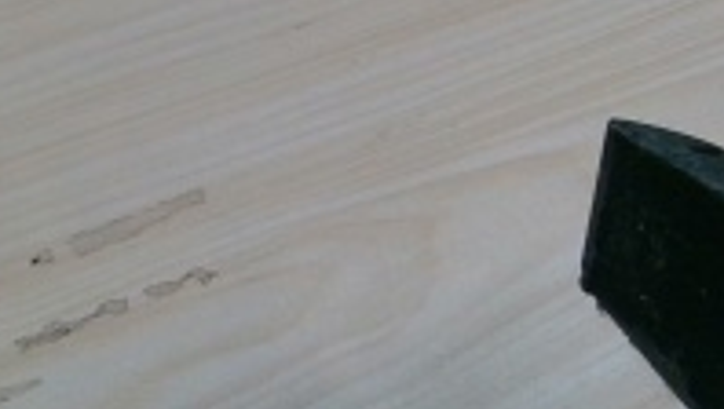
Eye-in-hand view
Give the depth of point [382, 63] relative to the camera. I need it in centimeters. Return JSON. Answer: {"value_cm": 25.7}
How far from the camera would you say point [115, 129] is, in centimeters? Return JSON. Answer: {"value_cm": 24.0}
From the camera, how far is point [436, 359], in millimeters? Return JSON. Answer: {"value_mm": 192}
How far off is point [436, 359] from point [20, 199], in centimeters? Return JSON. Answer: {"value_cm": 12.5}
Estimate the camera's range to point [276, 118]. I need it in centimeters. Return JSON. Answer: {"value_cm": 24.2}
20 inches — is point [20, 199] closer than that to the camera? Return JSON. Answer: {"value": true}
